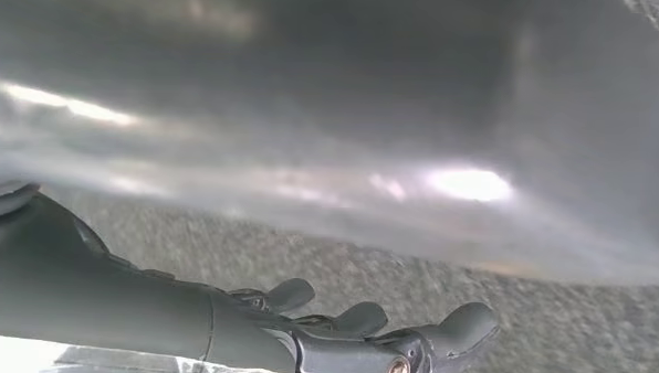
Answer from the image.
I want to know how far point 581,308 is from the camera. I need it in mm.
Approx. 536 mm.
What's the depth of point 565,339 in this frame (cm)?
Approx. 54.9 cm.
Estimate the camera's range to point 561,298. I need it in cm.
Approx. 54.9 cm.
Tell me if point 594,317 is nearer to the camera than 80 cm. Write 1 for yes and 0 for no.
1
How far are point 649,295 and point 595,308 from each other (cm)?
Approx. 5.9 cm.
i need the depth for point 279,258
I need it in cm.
Approx. 84.2 cm.
